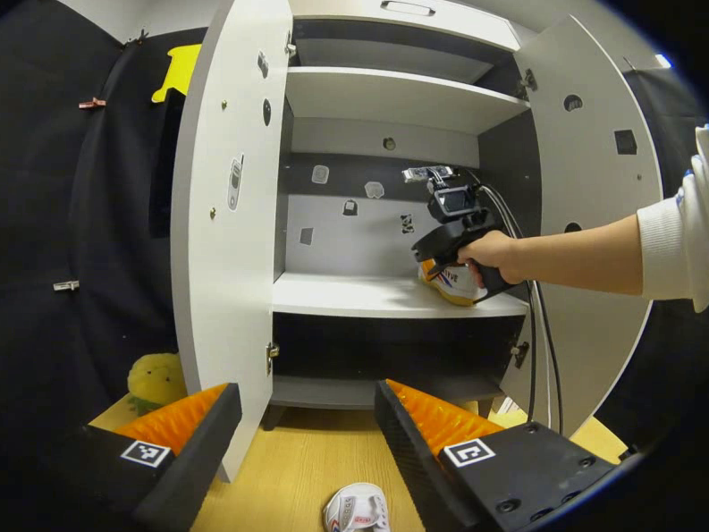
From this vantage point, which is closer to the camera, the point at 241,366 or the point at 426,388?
the point at 241,366

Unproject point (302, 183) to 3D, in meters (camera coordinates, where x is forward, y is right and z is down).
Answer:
(0.648, -0.120, -0.223)

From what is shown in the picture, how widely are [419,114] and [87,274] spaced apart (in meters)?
1.11

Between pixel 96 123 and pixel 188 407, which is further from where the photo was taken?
pixel 96 123

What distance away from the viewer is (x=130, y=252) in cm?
71.5

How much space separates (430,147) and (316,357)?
0.63 m

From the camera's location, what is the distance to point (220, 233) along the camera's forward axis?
0.699 ft

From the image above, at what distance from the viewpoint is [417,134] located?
2.108 feet

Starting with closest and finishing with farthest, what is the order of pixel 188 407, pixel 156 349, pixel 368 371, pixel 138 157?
pixel 188 407 → pixel 368 371 → pixel 138 157 → pixel 156 349

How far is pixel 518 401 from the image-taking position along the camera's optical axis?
407 mm

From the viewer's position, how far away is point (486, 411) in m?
0.51

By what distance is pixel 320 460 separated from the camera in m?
0.41

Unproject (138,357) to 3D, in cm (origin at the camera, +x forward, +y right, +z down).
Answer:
(76.1, -75.2, 39.4)

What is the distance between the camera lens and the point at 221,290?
0.726 feet

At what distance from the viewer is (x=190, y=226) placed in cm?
16.2

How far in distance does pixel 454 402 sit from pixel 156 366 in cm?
59.6

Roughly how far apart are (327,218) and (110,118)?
89.0cm

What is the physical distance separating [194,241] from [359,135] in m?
0.59

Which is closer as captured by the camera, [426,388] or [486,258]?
[486,258]

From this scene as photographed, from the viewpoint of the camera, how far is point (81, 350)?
0.61m

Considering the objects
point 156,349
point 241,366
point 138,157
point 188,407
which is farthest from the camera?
point 156,349

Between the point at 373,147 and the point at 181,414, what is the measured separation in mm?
692

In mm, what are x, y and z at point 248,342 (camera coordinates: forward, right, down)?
(310, -121, 105)
